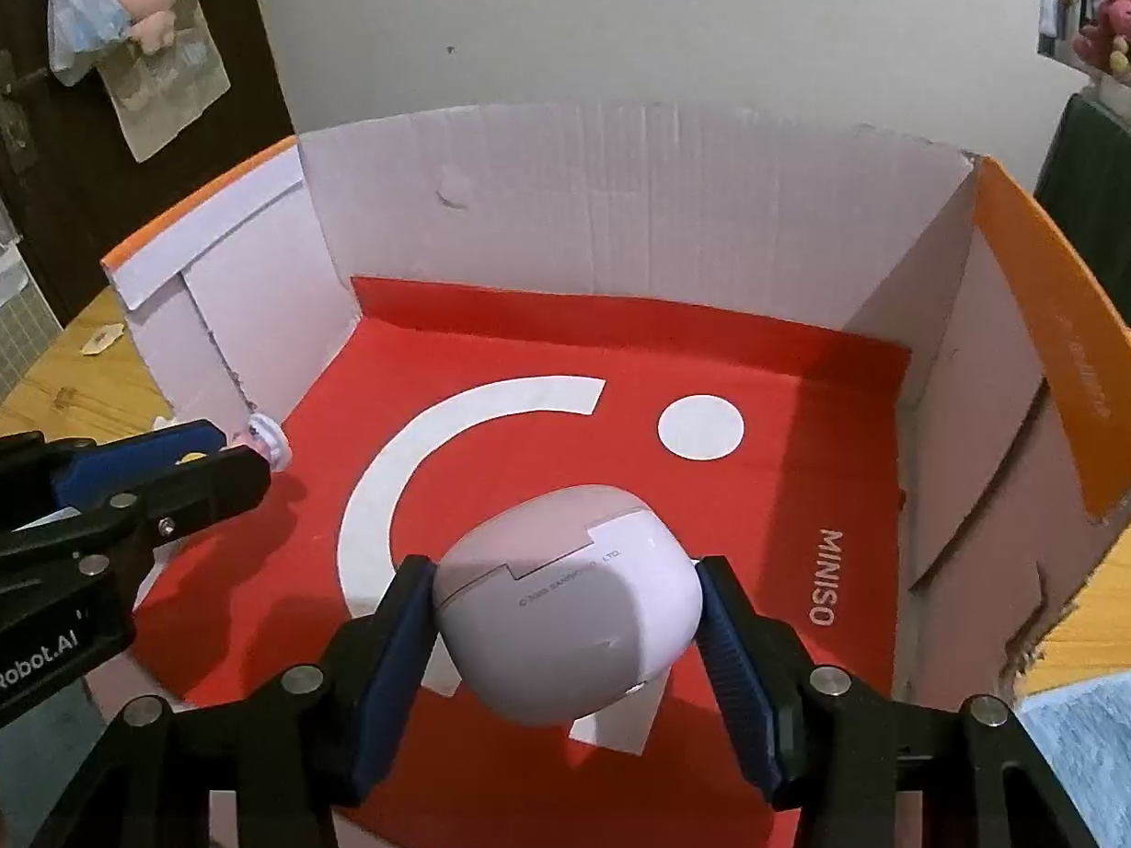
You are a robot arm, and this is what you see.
### The pink earbud case near (567, 601) stays put; to reach it, must the open cardboard box near (659, 224) move farther from the camera or closer to it? Format: JSON
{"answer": "closer"}

### Would a finger opening of 0.021 metres be too small for the pink earbud case near (567, 601)? Format: JSON
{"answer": true}

### Toward the pink earbud case near (567, 601), does the open cardboard box near (659, 224) need to move up or down in the image? Format: JSON
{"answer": "down"}

